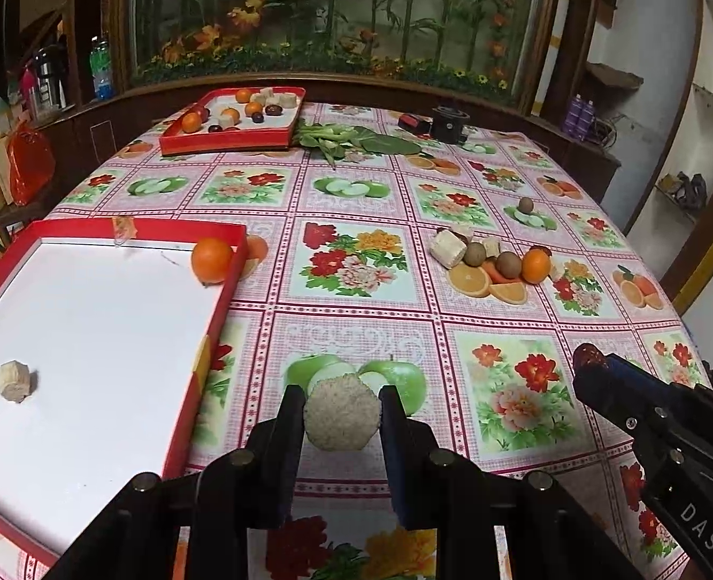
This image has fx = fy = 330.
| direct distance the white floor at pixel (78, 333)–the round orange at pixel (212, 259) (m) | 0.112 |
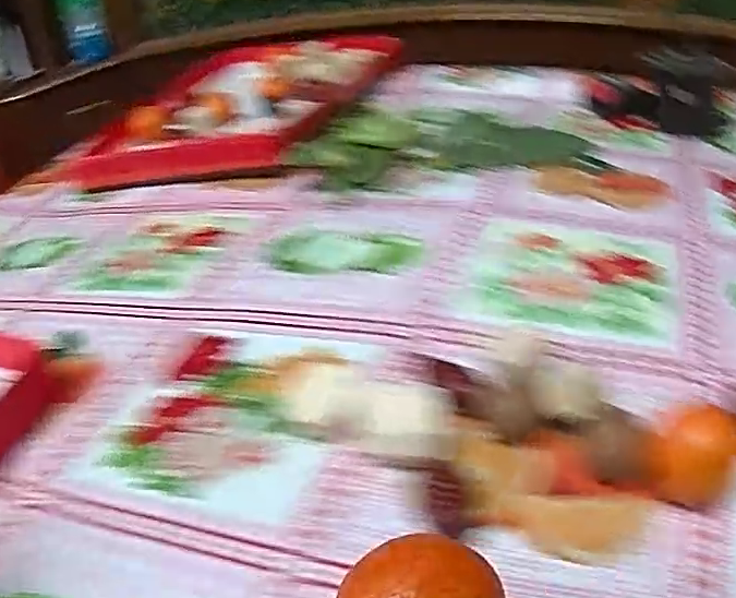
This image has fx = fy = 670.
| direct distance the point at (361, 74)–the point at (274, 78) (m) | 0.082 |
